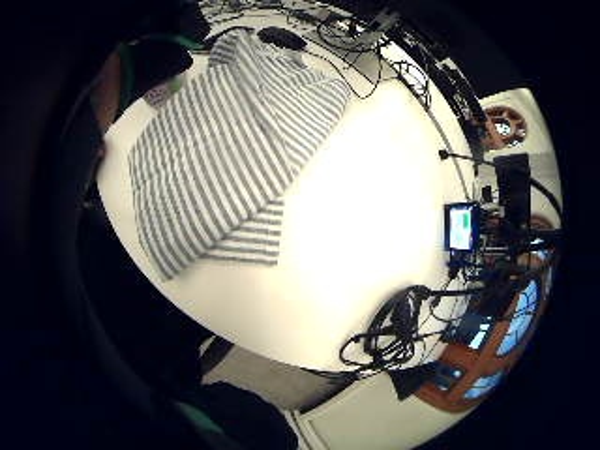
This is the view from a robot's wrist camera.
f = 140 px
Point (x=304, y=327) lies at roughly 160 mm from the camera.
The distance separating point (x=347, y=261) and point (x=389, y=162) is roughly 192 mm.
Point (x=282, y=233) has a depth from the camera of 156 mm.
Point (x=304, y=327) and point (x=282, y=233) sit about 133 mm from each other.
